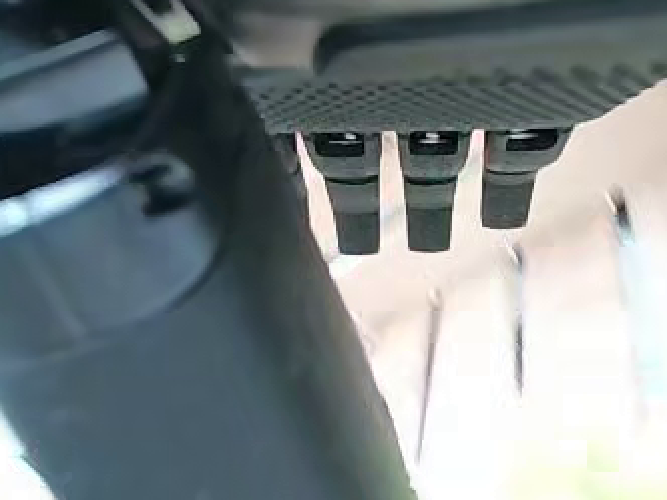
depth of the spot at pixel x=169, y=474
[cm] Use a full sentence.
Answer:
The photo places the spot at pixel x=169, y=474 at a depth of 6.0 cm.
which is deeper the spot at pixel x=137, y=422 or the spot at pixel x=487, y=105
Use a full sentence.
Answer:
Of the spot at pixel x=137, y=422 and the spot at pixel x=487, y=105, the one farther from the camera is the spot at pixel x=487, y=105.
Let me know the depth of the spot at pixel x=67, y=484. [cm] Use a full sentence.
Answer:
The range from the camera to the spot at pixel x=67, y=484 is 6.0 cm.
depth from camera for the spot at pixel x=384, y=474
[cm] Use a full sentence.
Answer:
The z-distance from the camera to the spot at pixel x=384, y=474 is 7.3 cm.
